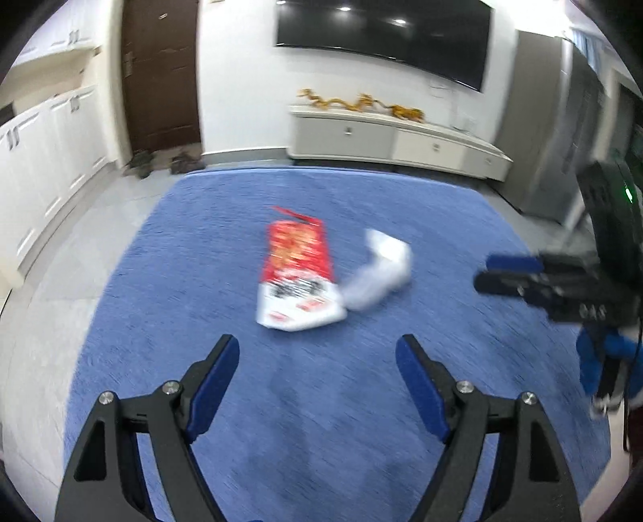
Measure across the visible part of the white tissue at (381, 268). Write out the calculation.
True size ≈ 7.2 cm
Edge pixels: (364, 309), (395, 238)
Size in pixels = sqrt((395 - 364)^2 + (309 - 238)^2) = 77 px
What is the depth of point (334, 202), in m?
0.328
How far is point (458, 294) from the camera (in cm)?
23.2
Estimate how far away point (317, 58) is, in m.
1.099
